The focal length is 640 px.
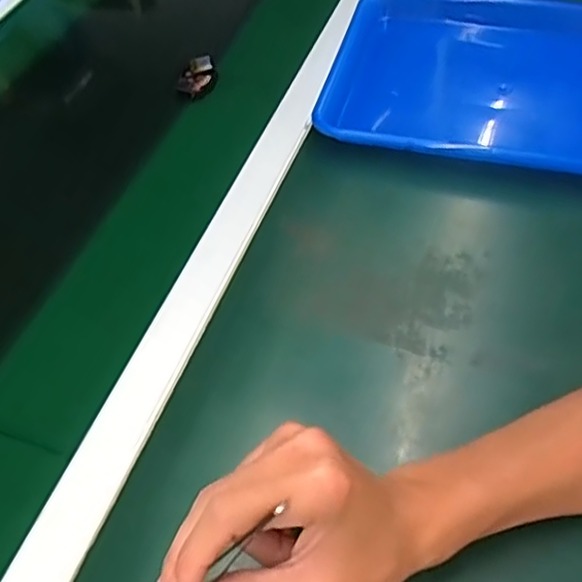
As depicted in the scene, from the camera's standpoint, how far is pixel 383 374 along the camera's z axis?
1.498 ft

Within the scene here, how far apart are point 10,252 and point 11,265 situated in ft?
0.09

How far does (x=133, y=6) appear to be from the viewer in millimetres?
2488

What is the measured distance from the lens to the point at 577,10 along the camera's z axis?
0.64 meters

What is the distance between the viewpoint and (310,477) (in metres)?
0.30

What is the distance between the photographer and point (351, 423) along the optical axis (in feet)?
1.49

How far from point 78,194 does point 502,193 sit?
1.07 meters

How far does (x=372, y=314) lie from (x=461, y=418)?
9.7cm

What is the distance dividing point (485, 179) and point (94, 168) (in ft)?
3.44

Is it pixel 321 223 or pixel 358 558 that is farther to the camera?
pixel 321 223

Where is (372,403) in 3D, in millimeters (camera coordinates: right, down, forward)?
(57, 78, 455)

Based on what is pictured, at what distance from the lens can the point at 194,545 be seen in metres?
0.29

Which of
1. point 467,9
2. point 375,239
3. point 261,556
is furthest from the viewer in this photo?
point 467,9

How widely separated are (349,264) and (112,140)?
1048mm

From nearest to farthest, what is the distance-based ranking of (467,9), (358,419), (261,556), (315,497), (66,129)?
(315,497), (261,556), (358,419), (467,9), (66,129)

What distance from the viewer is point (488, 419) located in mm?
429

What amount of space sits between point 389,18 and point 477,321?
398mm

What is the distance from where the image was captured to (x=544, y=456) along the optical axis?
354mm

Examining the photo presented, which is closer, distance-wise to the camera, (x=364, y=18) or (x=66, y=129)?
(x=364, y=18)

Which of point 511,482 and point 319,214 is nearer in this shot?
point 511,482

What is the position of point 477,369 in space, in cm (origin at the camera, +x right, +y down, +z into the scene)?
(12.9, 5.4, 44.4)

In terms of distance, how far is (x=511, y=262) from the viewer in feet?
1.62

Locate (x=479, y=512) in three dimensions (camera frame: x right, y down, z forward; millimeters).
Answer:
(99, 116, 343)
